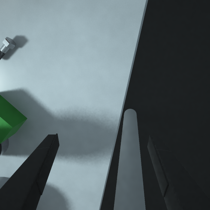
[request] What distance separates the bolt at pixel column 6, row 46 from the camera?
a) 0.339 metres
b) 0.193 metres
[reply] b
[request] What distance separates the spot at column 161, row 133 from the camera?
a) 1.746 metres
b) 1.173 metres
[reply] b
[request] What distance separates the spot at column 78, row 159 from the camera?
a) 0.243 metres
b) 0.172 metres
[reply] a
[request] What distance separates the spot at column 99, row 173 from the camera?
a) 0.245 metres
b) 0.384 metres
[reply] a
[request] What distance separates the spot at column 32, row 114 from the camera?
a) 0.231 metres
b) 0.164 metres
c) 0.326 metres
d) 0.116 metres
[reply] a
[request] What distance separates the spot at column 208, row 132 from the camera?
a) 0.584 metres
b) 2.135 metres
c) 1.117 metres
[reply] c
